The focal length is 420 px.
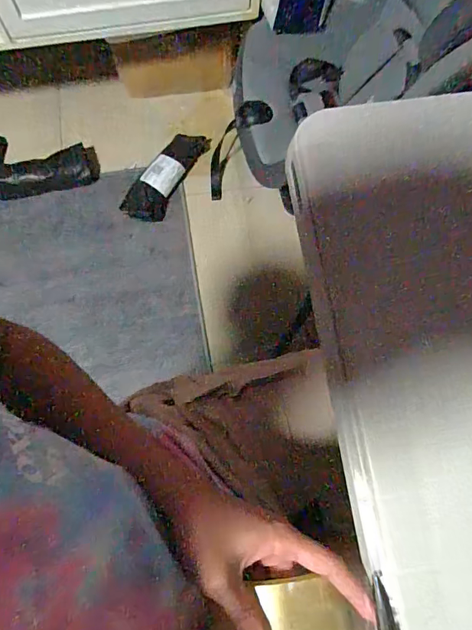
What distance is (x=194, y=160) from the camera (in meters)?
1.22

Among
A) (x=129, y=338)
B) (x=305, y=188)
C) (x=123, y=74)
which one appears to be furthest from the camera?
(x=123, y=74)

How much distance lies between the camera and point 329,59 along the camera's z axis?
1119mm

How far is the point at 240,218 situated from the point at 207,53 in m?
0.44

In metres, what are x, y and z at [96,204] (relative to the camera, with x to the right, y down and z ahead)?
(-0.391, -0.308, 1.195)

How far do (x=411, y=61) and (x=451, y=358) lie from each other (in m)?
0.80

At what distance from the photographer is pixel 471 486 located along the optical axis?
0.48m

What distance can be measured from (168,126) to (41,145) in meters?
0.42

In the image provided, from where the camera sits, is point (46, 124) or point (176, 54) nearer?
point (176, 54)

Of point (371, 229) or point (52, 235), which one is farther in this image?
point (52, 235)

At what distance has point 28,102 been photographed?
50.56 inches

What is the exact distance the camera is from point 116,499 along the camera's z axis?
29.2 centimetres

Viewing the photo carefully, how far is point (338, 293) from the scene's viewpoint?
1.774 feet

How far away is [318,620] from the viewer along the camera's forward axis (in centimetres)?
30.2

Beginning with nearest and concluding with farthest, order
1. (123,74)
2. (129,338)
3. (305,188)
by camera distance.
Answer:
1. (305,188)
2. (129,338)
3. (123,74)

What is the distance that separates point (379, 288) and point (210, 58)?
0.95m

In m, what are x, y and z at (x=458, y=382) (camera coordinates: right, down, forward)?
(0.271, 0.082, 0.516)

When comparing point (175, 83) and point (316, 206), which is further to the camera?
point (175, 83)

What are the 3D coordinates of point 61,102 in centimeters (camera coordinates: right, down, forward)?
(-52.7, -63.9, 129.8)

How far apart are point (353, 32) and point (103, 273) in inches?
33.99

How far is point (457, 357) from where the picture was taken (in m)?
0.52

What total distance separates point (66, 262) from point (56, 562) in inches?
41.88

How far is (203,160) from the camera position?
120.0 centimetres
